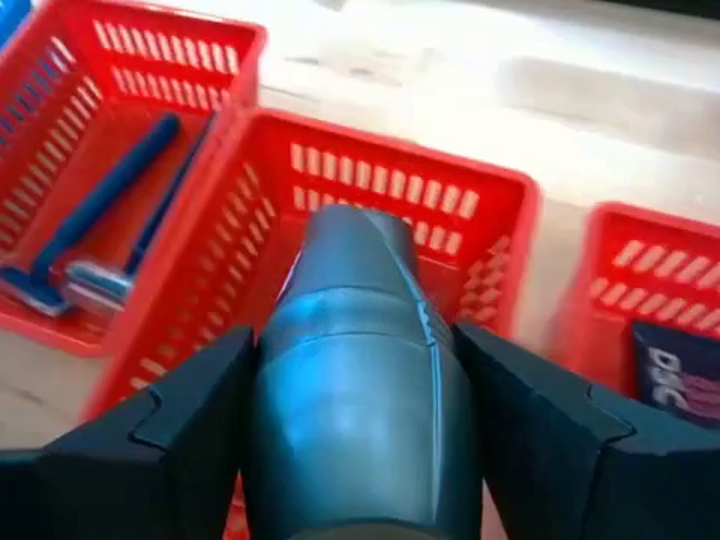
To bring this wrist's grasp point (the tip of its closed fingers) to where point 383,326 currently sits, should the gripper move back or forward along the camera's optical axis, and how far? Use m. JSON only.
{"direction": "back", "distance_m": 0.024}

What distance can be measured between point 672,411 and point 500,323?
8.1 centimetres

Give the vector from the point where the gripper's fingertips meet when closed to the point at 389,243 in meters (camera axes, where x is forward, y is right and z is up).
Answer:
(0.000, 0.005, 0.024)

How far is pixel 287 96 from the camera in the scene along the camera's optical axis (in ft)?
0.881

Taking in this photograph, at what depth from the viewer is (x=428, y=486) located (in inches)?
2.75

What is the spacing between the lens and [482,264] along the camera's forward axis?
0.664ft

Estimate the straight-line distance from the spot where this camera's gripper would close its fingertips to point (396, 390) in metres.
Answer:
0.033

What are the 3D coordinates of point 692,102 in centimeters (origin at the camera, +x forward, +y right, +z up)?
(26.5, 16.9, 8.6)

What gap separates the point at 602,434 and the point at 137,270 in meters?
0.199

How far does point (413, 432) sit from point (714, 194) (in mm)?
238

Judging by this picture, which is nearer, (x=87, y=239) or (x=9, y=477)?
(x=9, y=477)

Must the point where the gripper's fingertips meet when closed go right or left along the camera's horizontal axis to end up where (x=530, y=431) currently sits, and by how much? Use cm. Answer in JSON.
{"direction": "right", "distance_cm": 2.5}

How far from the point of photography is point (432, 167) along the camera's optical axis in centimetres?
18.3

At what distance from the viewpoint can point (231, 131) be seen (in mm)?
188

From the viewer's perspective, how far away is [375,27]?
290mm

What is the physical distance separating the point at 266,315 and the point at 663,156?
20.7 centimetres

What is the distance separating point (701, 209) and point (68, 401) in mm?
297

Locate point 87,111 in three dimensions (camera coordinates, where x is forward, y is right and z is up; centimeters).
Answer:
(25.3, -14.8, 8.6)

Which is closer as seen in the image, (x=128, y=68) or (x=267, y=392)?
(x=267, y=392)

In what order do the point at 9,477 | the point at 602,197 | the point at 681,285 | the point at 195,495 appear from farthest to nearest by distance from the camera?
1. the point at 602,197
2. the point at 681,285
3. the point at 195,495
4. the point at 9,477

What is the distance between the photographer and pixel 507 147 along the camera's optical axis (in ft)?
0.833

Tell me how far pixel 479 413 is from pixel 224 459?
4.7 centimetres

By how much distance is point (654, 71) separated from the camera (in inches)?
10.78

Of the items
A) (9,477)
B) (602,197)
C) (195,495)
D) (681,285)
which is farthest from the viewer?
(602,197)

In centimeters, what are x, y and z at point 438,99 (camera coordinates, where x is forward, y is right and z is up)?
(26.7, 4.1, 9.1)

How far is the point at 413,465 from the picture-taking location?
0.071 metres

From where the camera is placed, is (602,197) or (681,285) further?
(602,197)
